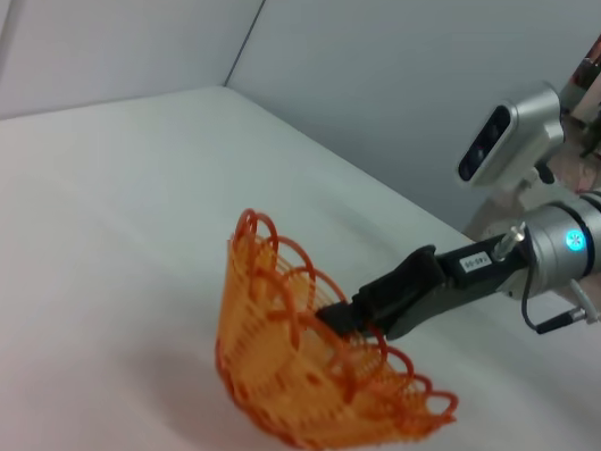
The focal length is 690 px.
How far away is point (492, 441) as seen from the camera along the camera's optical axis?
1.619 feet

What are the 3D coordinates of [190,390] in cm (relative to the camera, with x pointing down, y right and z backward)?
(9.4, -6.3, -39.4)

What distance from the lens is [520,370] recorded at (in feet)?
1.99

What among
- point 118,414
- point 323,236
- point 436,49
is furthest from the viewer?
point 436,49

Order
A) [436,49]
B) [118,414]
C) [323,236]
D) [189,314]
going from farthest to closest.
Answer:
1. [436,49]
2. [323,236]
3. [189,314]
4. [118,414]

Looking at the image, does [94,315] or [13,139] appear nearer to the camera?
[94,315]

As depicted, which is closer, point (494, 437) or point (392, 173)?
point (494, 437)

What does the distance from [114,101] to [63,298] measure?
0.33m

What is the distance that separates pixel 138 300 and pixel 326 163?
1.407 ft

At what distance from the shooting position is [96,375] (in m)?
0.37

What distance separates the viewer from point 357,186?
80.7 centimetres

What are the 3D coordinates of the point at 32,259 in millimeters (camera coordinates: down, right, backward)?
(21, -164, -426)

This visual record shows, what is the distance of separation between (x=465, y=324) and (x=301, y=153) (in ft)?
0.96

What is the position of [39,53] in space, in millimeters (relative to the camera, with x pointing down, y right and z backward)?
(-135, -205, -548)

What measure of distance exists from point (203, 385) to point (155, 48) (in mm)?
407

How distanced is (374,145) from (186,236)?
0.41 m

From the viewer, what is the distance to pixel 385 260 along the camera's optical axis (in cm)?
67.0

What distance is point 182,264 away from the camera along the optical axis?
1.634ft

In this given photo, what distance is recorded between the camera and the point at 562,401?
0.59 metres

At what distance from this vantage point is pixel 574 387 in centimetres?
62.8

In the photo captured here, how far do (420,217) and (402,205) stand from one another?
0.03 meters

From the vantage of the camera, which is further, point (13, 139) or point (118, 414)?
point (13, 139)

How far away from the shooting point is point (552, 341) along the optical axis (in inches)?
27.30
